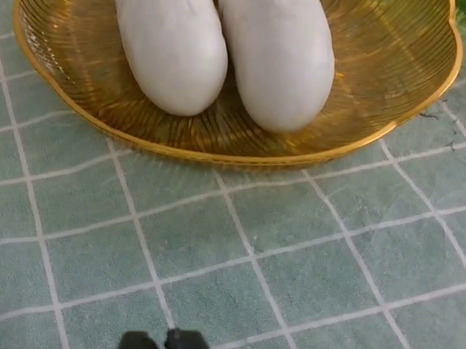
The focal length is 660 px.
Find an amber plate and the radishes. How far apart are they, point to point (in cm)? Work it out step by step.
Amber plate: pixel (409, 69), depth ≈ 37.3 cm
Radishes: pixel (173, 32), depth ≈ 33.4 cm
Offset across the image ≈ 13.4 cm
Depth offset = 37.3 - 33.4 = 3.9 cm
Straight-line distance = √(offset across the image² + depth offset²) = √(13.4² + 3.9²) = 14.0 cm
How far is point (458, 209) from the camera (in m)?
0.330
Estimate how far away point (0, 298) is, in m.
0.298
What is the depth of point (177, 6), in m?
0.340
